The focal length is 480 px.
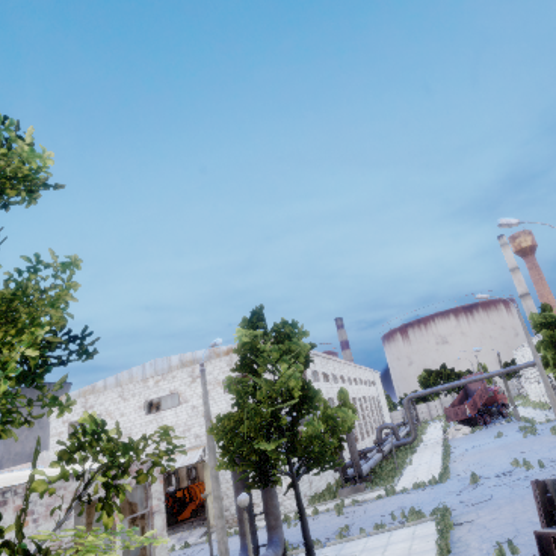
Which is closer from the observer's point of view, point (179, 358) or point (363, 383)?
point (179, 358)

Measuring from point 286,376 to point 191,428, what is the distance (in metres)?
22.8

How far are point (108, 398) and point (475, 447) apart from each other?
29541 mm

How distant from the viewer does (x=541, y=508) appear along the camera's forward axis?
26.8ft

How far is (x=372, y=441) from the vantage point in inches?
2698

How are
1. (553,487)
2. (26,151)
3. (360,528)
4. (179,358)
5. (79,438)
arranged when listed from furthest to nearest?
(179,358) > (360,528) > (553,487) > (26,151) > (79,438)

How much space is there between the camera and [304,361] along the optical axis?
64.5 ft

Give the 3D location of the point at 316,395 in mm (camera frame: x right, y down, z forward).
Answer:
(1666, 4385, 19789)

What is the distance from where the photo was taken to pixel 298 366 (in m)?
18.6

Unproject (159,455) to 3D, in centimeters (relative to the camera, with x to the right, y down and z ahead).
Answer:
(-135, 205, 649)

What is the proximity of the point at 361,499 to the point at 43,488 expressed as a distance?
29138 millimetres

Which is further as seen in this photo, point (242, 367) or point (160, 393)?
point (160, 393)

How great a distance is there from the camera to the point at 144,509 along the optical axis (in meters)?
18.7

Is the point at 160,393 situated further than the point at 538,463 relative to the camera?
Yes

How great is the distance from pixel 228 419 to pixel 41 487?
39.8 feet

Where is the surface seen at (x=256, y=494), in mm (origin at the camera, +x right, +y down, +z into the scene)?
(-1087, 14349, 36381)

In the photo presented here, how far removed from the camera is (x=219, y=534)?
24.4 meters

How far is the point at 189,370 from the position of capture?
1573 inches

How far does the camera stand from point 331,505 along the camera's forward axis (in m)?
33.1

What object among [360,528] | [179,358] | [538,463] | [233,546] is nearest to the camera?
[360,528]

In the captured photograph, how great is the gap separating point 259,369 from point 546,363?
37.2m

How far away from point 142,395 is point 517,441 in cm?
2870

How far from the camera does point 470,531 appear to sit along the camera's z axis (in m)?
18.1
